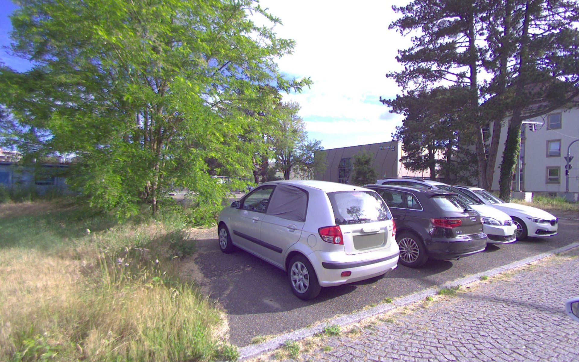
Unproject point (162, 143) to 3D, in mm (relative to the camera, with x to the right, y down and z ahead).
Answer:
(-3643, -1075, 8392)

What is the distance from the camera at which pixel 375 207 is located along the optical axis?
176 inches

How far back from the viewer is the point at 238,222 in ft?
17.2

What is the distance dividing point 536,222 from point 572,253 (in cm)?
131

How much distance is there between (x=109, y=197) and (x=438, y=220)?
587 cm

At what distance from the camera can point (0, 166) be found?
1257 cm

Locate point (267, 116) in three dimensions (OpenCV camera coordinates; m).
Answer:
(-0.76, -2.05, 9.46)

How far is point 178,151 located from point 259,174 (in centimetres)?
4290

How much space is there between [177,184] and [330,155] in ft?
235

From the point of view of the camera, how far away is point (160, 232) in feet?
20.4

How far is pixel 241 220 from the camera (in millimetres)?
5119

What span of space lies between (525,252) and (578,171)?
112 feet

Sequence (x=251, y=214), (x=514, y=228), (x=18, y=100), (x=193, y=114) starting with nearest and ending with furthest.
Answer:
(x=251, y=214), (x=193, y=114), (x=18, y=100), (x=514, y=228)

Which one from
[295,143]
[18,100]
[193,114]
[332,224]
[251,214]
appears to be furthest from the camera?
[295,143]

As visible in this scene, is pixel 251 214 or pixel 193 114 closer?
pixel 251 214

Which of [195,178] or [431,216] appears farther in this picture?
[195,178]

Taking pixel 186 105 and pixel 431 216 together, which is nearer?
pixel 431 216

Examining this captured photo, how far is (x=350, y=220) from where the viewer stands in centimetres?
396

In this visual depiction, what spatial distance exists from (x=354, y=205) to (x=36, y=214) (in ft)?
25.8

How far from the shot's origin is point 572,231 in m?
10.1

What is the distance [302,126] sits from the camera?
46600mm

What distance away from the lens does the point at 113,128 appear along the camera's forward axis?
7.09 meters

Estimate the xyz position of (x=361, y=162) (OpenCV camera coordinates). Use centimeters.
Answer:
(1187, -336, 5067)
